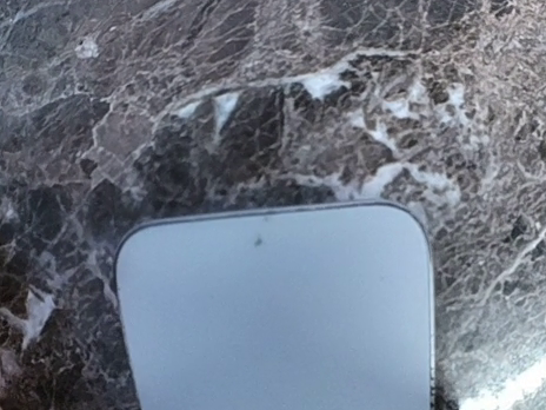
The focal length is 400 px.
[INFO] the point at column 380, row 50 to the pale phone near column 279, row 358 straight line: 0.074 meters
[INFO] distance camera to the dark marble counter near column 279, row 64: 0.090 meters
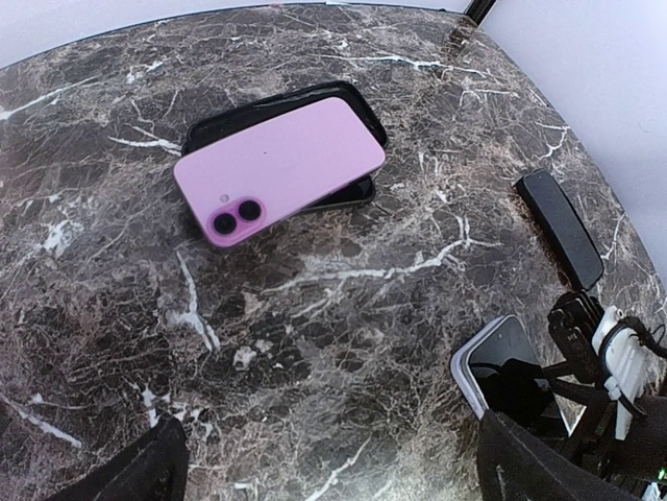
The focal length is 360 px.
[INFO] the pink phone near column 278, row 167 to the point at column 33, row 97 straight line: 0.263 meters
[INFO] distance camera to the black slab near column 561, row 228: 0.343 meters
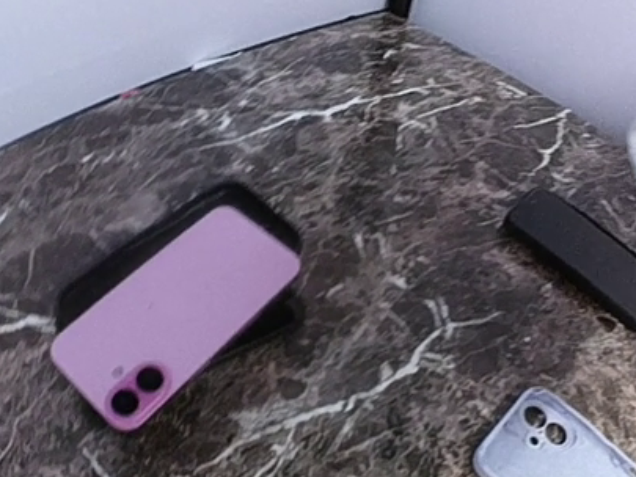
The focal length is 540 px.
[INFO] the point at column 500, row 40 to the point at column 559, row 115 straight line: 0.185 meters
[INFO] distance camera to the point at column 500, row 40: 0.709 meters
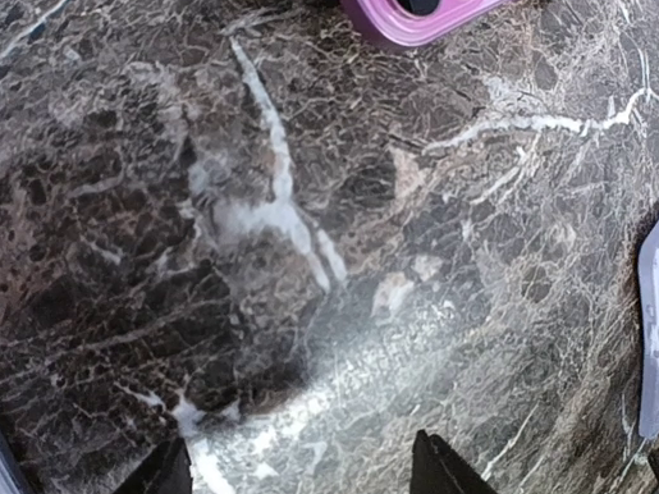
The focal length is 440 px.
[INFO] the point at column 591, row 17 to the point at column 498, row 73 straight line: 0.093 meters
[INFO] distance camera to the point at column 591, row 17: 0.173 meters
